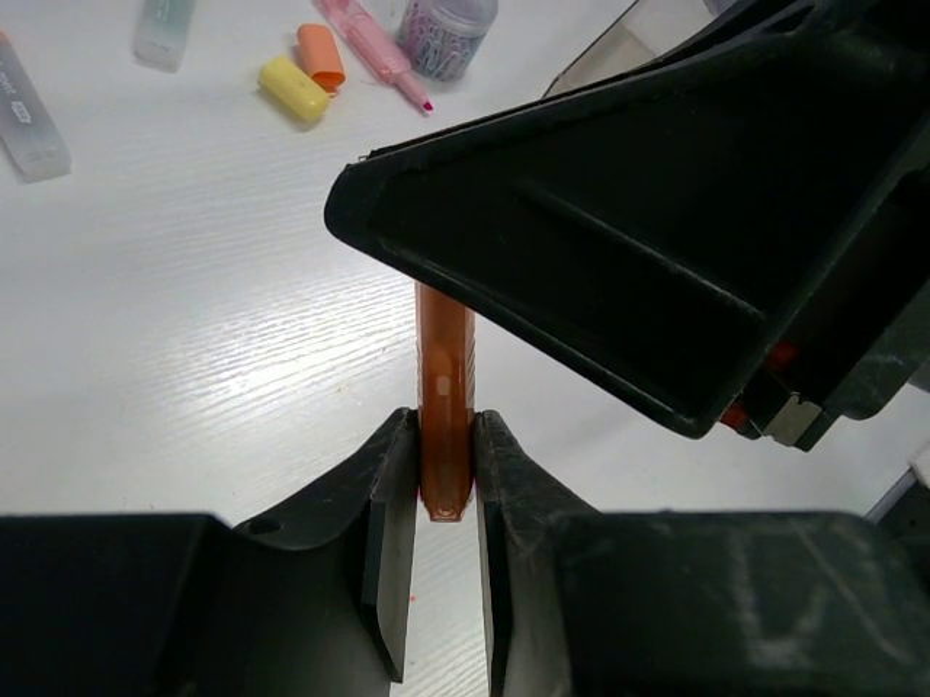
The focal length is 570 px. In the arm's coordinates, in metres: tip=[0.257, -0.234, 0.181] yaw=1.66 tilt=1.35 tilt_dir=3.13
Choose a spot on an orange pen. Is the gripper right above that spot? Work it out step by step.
Orange pen: pixel (443, 320)
Where the gripper would land: (446, 418)
Gap right in the image: about -0.014 m
Gap up in the image: about 0.009 m
Image right, in the arm's axes = (cos(yaw), sin(yaw)) = (cos(1.66), sin(1.66)) = (-0.089, 0.996)
Image up, in the arm's axes = (-sin(yaw), cos(yaw)) = (-0.996, -0.089)
Move = gap right * image right + gap up * image up = -0.014 * (-0.089, 0.996) + 0.009 * (-0.996, -0.089) = (-0.008, -0.015) m
New position = tip + move = (0.257, -0.234) + (-0.008, -0.015) = (0.249, -0.249) m
Length of the move = sqrt((-0.008)^2 + (-0.015)^2) = 0.017 m
Lined up (within 0.02 m)? 0.017 < 0.02, so yes
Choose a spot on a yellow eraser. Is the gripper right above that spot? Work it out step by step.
Yellow eraser: pixel (282, 79)
Where the gripper would land: (446, 418)
Gap right in the image: about -0.059 m
Gap up in the image: about 0.250 m
Image right, in the arm's axes = (cos(yaw), sin(yaw)) = (cos(1.66), sin(1.66)) = (-0.089, 0.996)
Image up, in the arm's axes = (-sin(yaw), cos(yaw)) = (-0.996, -0.089)
Move = gap right * image right + gap up * image up = -0.059 * (-0.089, 0.996) + 0.250 * (-0.996, -0.089) = (-0.244, -0.081) m
New position = tip + move = (0.257, -0.234) + (-0.244, -0.081) = (0.013, -0.315) m
Length of the move = sqrt((-0.244)^2 + (-0.081)^2) = 0.257 m
Lined up (within 0.02 m)? 0.257 >= 0.02, so no
